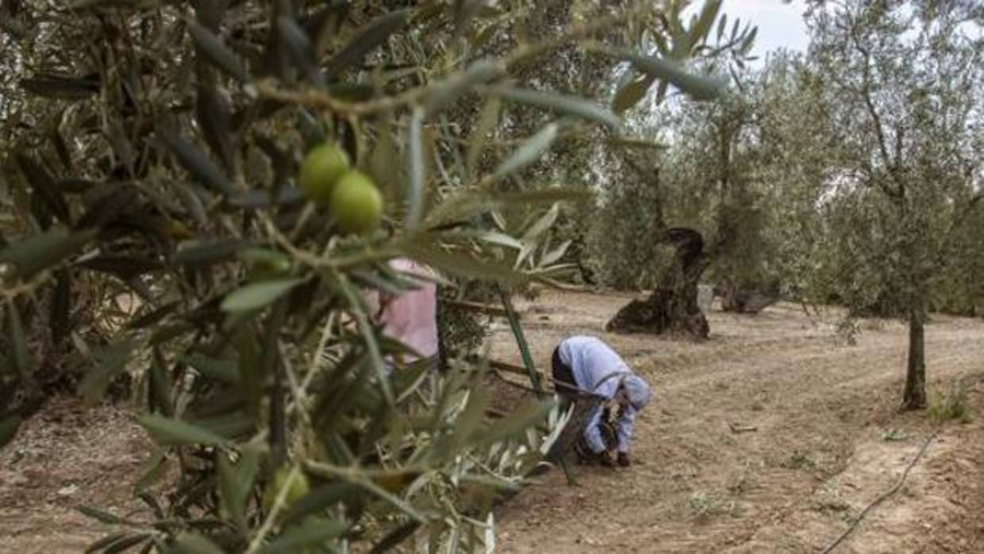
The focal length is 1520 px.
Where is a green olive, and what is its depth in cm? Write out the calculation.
Position in the image: (356, 203)
Opposite edges: (351, 171), (361, 232)
Apparent size = sqrt((361 - 351)^2 + (232 - 171)^2) = 62 px
Physical size: about 2.2 cm
Distance = focal length * physical size / apparent size = 1520 * 2.2 / 62 = 53.9 cm
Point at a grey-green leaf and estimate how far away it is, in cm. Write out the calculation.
Position in the image: (560, 105)
Opposite edges: (490, 89), (621, 120)
Apparent size = sqrt((621 - 490)^2 + (120 - 89)^2) = 135 px
Physical size: about 5.0 cm
Distance = focal length * physical size / apparent size = 1520 * 5.0 / 135 = 56.3 cm
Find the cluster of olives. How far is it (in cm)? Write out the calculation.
Position in the image: (340, 189)
Opposite edges: (308, 151), (376, 226)
Apparent size = sqrt((376 - 308)^2 + (226 - 151)^2) = 101 px
Physical size: about 3.5 cm
Distance = focal length * physical size / apparent size = 1520 * 3.5 / 101 = 52.7 cm
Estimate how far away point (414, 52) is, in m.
0.81
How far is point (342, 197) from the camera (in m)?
0.52
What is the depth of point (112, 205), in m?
0.60
